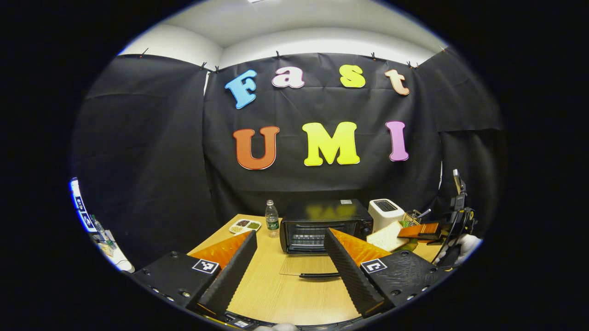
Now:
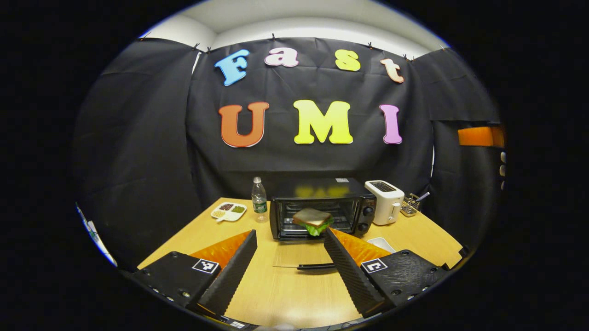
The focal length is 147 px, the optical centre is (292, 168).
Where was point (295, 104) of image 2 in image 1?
[304, 127]
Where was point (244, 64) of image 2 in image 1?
[252, 86]
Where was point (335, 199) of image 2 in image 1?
[338, 221]
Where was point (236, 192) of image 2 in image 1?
[252, 209]
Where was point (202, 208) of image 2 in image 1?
[221, 223]
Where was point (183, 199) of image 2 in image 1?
[203, 214]
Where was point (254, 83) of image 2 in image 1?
[264, 106]
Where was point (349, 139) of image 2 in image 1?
[356, 160]
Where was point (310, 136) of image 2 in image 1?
[319, 158]
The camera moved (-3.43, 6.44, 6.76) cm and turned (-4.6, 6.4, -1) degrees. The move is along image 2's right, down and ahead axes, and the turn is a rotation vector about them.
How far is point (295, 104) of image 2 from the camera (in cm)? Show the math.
In image 1: (304, 127)
Lens distortion: too large to triangulate
Depth ≈ 74.3 cm
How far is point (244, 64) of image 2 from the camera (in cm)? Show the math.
In image 1: (252, 86)
Lens distortion: too large to triangulate
Depth ≈ 65.5 cm
